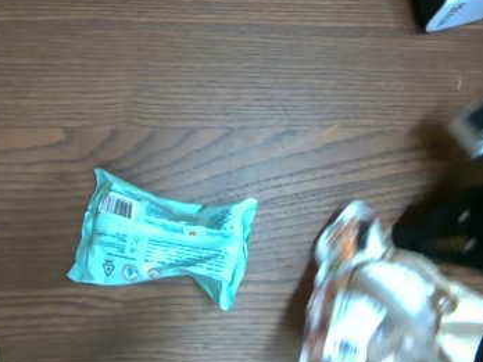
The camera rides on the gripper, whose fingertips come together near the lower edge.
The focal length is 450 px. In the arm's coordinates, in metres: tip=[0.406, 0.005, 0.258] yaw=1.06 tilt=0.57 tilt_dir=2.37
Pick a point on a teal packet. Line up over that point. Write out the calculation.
Teal packet: at (153, 237)
Where the gripper would land: (174, 275)
Gap right in the picture ≈ -0.015 m
Gap up in the picture ≈ 0.027 m
Picture right, in the arm's axes = (cos(yaw), sin(yaw)) = (cos(1.06), sin(1.06)) = (0.489, 0.872)
Picture up, in the arm's axes = (-sin(yaw), cos(yaw)) = (-0.872, 0.489)
Move = gap right × picture right + gap up × picture up = -0.015 × (0.489, 0.872) + 0.027 × (-0.872, 0.489) = (-0.031, 0.000) m
New position = tip + move = (0.406, 0.005) + (-0.031, 0.000) = (0.375, 0.005) m
Length of the move = √((-0.031)² + 0.000²) = 0.031 m
Lined up before moving (within 0.02 m)? 0.031 ≥ 0.02, so no
